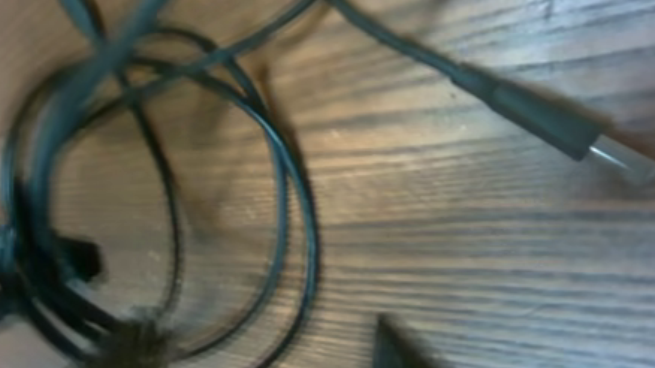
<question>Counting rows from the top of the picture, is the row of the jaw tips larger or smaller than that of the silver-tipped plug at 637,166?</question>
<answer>larger</answer>
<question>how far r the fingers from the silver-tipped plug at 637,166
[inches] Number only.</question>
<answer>3.7</answer>
